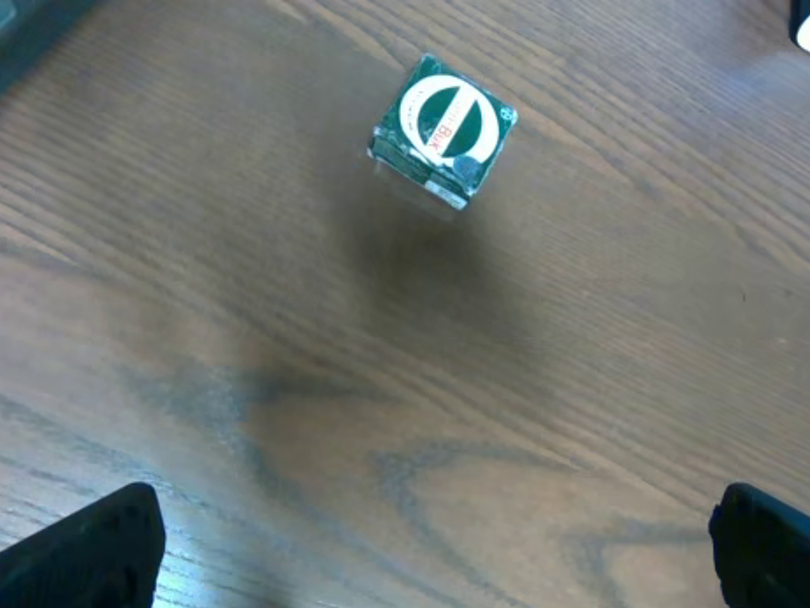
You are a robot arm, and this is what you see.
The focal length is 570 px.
<question>State the distance between the gripper fingertips and the green packet.</question>
<answer>Close to 24.3 cm.</answer>
